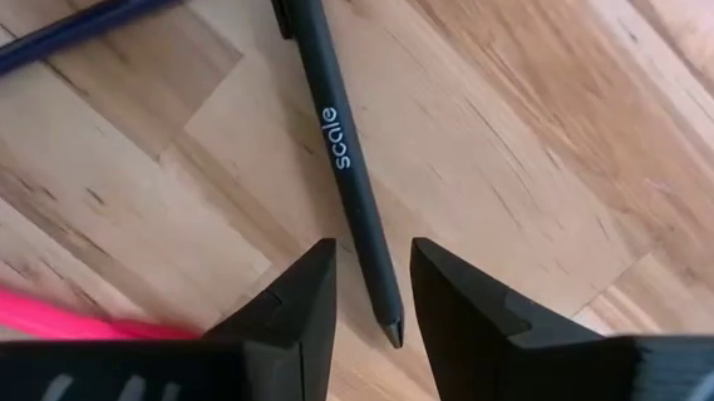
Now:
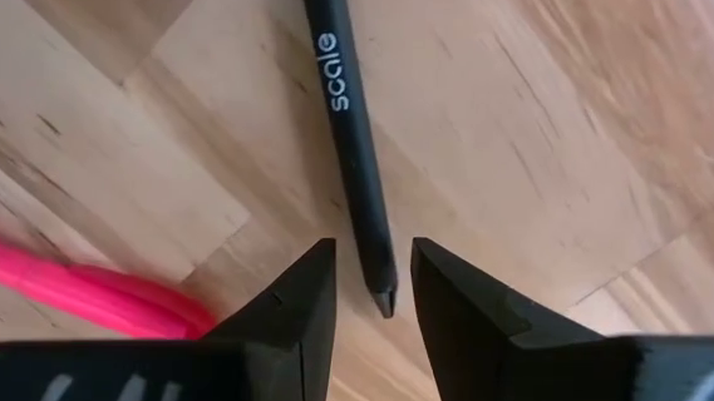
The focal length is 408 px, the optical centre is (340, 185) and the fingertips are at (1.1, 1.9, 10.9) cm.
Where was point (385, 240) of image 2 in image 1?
[389, 276]
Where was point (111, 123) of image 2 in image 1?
[148, 192]
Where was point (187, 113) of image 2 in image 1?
[214, 179]
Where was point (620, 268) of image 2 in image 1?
[599, 287]
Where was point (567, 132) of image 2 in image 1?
[535, 170]
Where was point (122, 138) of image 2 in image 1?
[158, 204]
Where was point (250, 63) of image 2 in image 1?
[266, 135]
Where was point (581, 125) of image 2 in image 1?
[546, 164]
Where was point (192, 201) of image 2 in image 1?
[220, 255]
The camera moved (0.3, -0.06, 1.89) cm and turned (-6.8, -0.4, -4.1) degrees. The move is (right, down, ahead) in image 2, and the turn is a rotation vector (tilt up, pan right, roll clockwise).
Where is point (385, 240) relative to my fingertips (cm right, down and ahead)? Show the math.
Same point in image 1: (389, 276)
Lens distortion: small
Corrected for the turn = (389, 276) rotated by (6.8, 0.4, 4.1) degrees = (386, 230)
Disparity in y = 230 - 240 = -10 px
Pixels from centre = 230 - 185 = 45 px
Depth = (focal length × move down - pixels from centre × move ahead) / disparity = (408 × (-0.06) - 45 × 1.89) / (-10) = (-24.48 - 85.05) / (-10) = -109.53 / (-10) = 11.0 cm
Right of the camera = (x - centre x) × depth / focal length = (385 - 340) × 11.0 / 408 = 1.2 cm
Down from the camera = (y - centre y) × depth / focal length = (240 - 185) × 11.0 / 408 = 1.5 cm
Offset = (right, down, depth) - fingertips = (1.2, 1.5, 11.0) - (1.1, 1.9, 10.9) = (0.1, -0.4, 0.1) cm
Between the fingers? yes
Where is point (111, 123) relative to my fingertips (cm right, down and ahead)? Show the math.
Same point in image 1: (148, 192)
Lens distortion: small
Corrected for the turn = (148, 192) rotated by (6.8, 0.4, 4.1) degrees = (152, 130)
Disparity in x = 152 - 111 = 41 px
Pixels from centre = 152 - 340 = -188 px
Depth = (focal length × move right - pixels from centre × move ahead) / disparity = (408 × 0.3 - (-188) × 1.89) / 41 = (122.4 - (-355.32)) / 41 = 477.72 / 41 = 11.7 cm
Right of the camera = (x - centre x) × depth / focal length = (111 - 340) × 11.7 / 408 = -6.6 cm
Down from the camera = (y - centre y) × depth / focal length = (123 - 185) × 11.7 / 408 = -1.8 cm
Offset = (right, down, depth) - fingertips = (-6.6, -1.8, 11.7) - (1.1, 1.9, 10.9) = (-7.7, -3.7, 0.8) cm
Between the fingers? no
